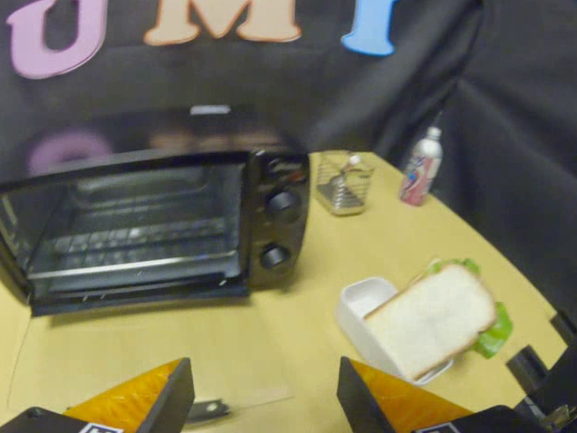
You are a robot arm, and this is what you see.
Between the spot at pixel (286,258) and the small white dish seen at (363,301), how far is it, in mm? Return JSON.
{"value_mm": 123}
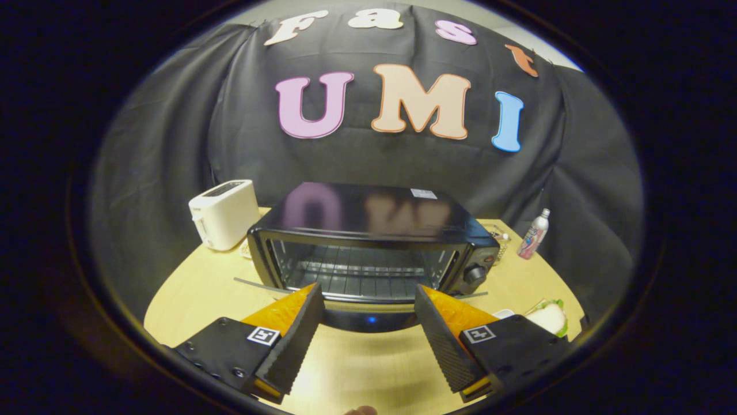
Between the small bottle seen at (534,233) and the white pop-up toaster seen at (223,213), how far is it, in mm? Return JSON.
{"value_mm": 904}
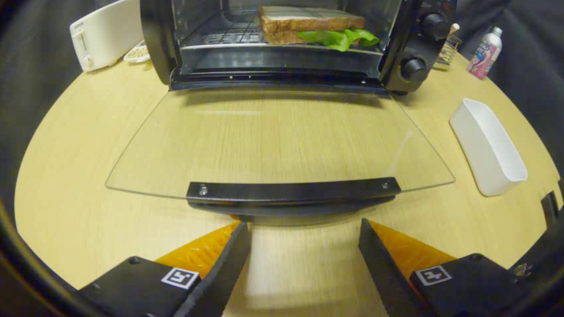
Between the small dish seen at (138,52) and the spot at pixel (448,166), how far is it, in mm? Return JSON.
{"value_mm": 567}
